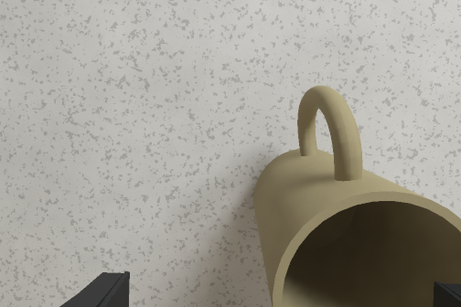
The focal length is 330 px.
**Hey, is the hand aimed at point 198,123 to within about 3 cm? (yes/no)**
no

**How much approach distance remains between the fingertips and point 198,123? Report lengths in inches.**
4.4 in

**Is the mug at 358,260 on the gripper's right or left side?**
right

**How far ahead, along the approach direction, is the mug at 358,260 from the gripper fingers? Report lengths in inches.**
3.0 in

